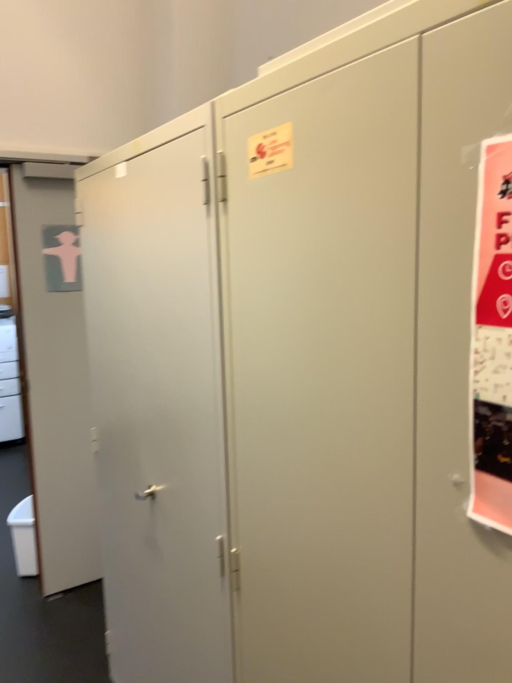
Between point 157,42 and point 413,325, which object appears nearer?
point 413,325

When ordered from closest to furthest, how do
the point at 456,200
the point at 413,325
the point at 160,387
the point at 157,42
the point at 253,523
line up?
the point at 456,200
the point at 413,325
the point at 253,523
the point at 160,387
the point at 157,42

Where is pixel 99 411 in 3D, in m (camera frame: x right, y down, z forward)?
(-0.56, 0.28, 2.03)

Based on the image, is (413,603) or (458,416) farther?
(413,603)

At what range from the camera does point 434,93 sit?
25.3 inches

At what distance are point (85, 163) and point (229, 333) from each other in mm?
1756

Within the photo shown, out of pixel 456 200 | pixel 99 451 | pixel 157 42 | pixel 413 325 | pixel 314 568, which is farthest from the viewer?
pixel 157 42

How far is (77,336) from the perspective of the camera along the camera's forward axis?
2.65m

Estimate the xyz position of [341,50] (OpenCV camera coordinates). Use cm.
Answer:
(12, -38, 76)

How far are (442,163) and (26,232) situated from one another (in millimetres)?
2213

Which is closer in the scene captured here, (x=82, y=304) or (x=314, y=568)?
(x=314, y=568)

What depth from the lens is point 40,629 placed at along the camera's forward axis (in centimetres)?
246

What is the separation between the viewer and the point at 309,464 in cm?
93

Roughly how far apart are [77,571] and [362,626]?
231 centimetres

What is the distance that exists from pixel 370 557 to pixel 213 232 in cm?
65

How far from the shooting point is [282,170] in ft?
2.96

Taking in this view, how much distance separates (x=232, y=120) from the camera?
1.01 metres

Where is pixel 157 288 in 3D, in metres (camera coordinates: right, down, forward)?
(-0.24, -0.11, 1.39)

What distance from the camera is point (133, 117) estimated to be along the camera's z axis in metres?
2.70

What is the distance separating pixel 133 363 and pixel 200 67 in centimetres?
153

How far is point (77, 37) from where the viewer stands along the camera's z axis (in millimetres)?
2512

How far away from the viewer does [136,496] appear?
5.53 ft

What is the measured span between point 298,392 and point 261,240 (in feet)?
0.88
